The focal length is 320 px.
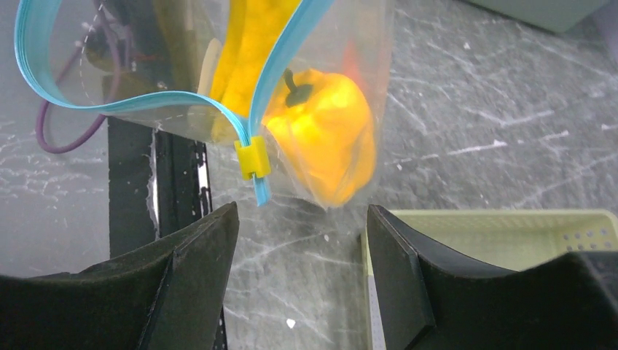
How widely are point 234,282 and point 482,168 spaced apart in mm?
370

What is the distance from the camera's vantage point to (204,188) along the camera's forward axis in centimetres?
39.9

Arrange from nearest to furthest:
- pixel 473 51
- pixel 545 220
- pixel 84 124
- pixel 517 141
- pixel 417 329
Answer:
pixel 417 329 → pixel 545 220 → pixel 84 124 → pixel 517 141 → pixel 473 51

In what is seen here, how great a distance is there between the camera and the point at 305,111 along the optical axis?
0.628 feet

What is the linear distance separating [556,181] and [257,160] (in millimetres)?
513

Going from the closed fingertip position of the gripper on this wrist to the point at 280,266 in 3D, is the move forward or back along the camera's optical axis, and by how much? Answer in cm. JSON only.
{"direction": "forward", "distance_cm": 23.1}

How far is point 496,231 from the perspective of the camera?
0.42 meters

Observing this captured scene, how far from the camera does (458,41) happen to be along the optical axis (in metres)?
0.52

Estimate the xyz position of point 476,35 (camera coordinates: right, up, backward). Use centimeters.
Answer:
(27.6, 23.5, -53.3)

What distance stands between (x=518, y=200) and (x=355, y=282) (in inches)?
10.32

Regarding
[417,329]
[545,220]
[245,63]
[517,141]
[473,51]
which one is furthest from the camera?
[473,51]

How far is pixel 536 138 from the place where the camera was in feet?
1.57

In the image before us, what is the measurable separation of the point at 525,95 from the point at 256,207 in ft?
1.50

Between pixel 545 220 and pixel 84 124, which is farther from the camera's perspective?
pixel 84 124

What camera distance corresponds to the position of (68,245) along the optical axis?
1.182 ft

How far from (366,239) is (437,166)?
0.15 m

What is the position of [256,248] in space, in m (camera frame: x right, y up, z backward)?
(-0.071, -0.091, -0.384)

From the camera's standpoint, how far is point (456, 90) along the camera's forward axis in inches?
19.36

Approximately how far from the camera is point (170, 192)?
15.42 inches

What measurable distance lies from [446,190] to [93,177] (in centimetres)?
45.8

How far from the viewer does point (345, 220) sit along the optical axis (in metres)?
0.41

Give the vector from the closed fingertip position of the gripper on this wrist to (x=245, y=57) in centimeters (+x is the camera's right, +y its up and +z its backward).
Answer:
(-3.6, 8.9, -4.1)

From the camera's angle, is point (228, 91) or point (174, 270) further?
point (228, 91)

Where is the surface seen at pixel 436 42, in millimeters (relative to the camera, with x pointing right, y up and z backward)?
(201, 216, -519)

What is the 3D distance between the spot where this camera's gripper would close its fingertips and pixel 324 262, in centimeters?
25.5

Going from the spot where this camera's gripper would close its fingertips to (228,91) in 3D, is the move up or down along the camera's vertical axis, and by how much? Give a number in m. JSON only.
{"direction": "up", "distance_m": 0.072}

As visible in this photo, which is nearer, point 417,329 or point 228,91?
point 417,329
